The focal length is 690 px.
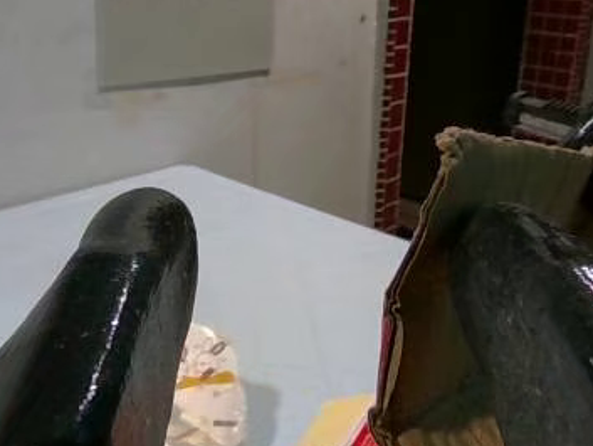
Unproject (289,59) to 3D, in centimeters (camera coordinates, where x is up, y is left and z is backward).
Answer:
(25.7, 1.1, -105.4)

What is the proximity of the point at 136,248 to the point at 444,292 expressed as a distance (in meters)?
0.06

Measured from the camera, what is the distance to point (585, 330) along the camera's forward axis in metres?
0.07

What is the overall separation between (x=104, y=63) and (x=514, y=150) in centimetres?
80.3

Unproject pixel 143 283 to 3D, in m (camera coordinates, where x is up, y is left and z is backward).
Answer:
(-0.006, 0.016, -0.073)

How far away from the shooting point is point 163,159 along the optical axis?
0.94 meters

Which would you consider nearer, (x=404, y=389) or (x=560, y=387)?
(x=560, y=387)

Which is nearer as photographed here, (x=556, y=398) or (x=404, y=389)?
(x=556, y=398)

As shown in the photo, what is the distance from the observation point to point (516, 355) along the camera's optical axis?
0.268 ft

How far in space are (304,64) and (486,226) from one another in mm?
1019

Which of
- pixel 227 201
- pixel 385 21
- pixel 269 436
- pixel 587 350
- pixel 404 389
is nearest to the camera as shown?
pixel 587 350

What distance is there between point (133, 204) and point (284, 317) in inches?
18.88

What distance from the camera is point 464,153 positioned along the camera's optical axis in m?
0.10

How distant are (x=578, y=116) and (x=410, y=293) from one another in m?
0.11

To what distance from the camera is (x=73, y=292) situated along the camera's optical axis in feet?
0.23

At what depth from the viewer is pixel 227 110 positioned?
0.99 m

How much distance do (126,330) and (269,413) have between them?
0.40 metres

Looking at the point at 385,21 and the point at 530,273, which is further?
the point at 385,21

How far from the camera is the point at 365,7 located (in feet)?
3.80

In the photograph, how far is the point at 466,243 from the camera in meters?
0.10

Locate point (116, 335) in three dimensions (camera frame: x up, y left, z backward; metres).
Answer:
(-0.011, 0.017, -0.065)

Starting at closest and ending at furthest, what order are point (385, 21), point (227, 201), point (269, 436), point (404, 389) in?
point (404, 389)
point (269, 436)
point (227, 201)
point (385, 21)

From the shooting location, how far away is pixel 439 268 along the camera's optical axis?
11.2 cm
